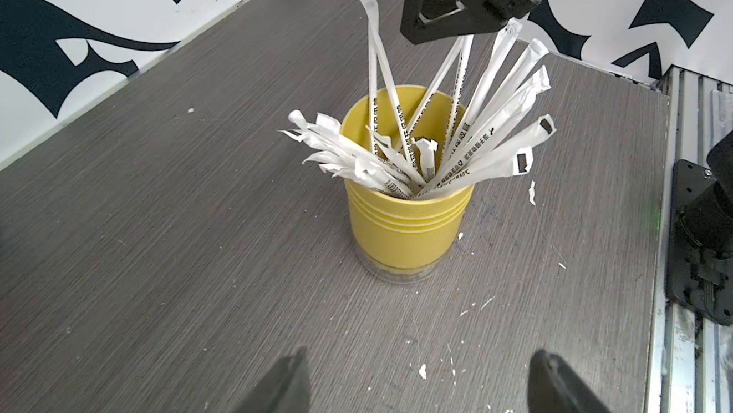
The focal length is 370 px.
[request] What lateral correction lines the TCP up with the container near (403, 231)?
[reply] 0.6 cm to the left
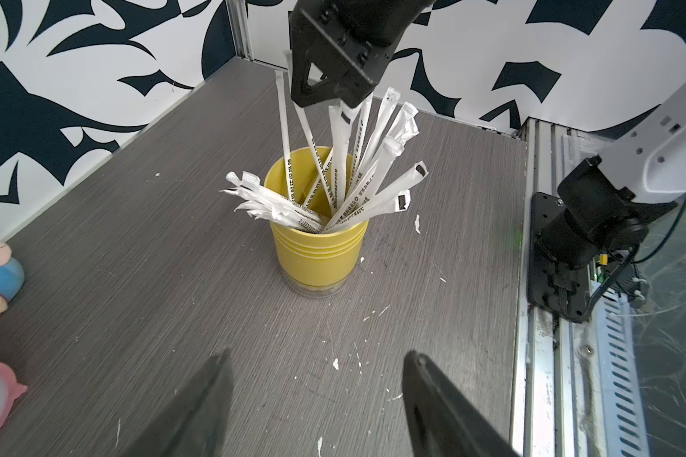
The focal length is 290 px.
[request] What lateral correction lines the TCP up with the container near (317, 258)?
[reply] 0.5 cm to the right
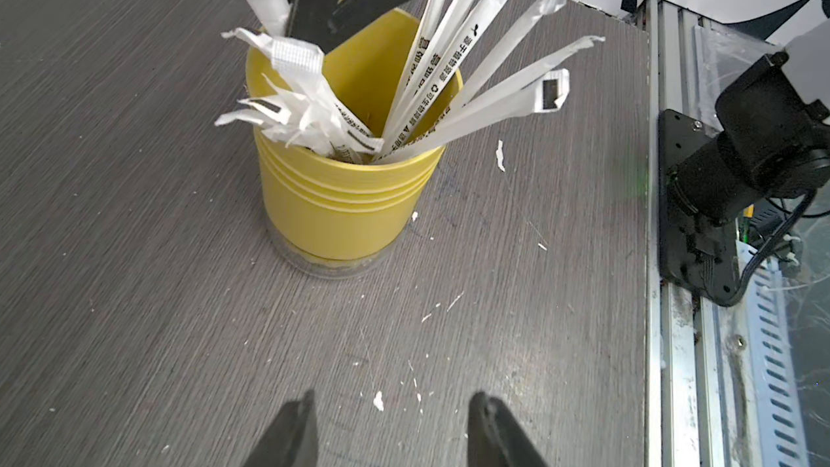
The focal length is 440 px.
[request] What lateral correction lines the TCP up with the yellow cup?
[reply] 2.4 cm to the left
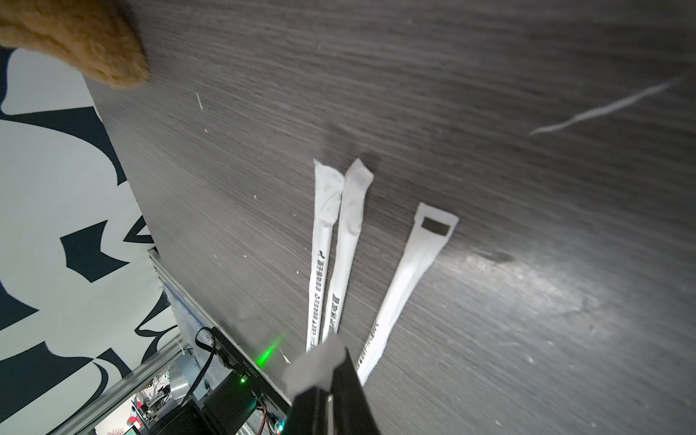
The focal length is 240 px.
[request] What lateral correction lines the TCP up with the brown plush?
[reply] 15.7 cm to the left
